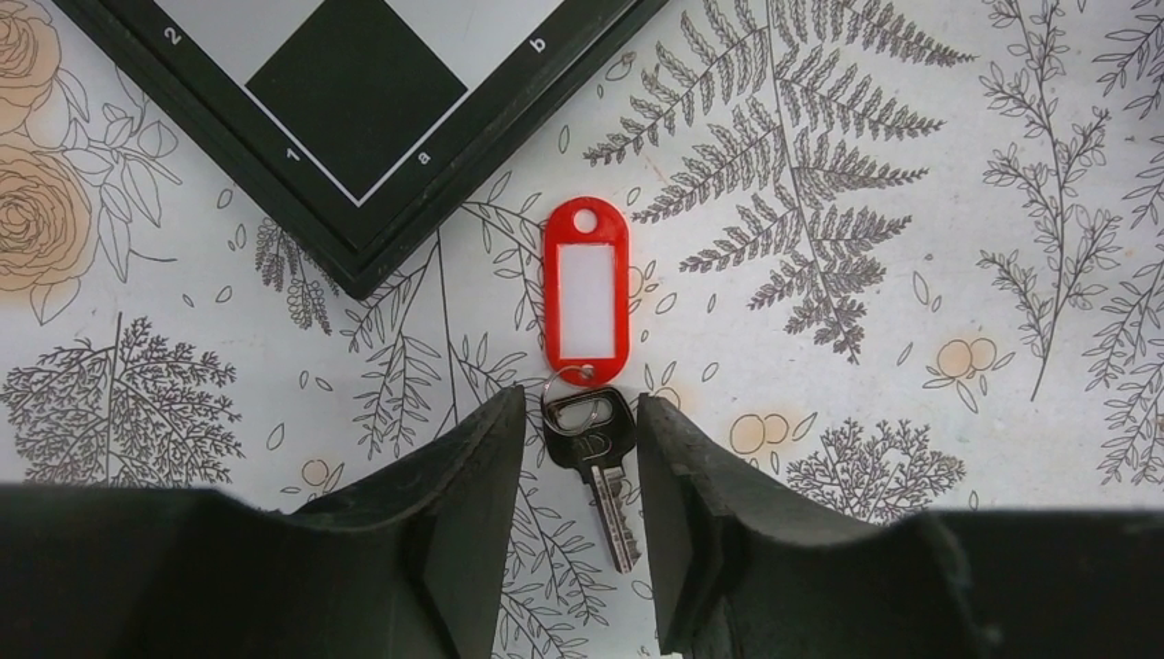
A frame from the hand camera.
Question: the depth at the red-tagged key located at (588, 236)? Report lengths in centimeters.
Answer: Around 15.2 cm.

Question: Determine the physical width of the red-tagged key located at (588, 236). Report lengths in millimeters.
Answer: Around 21 mm.

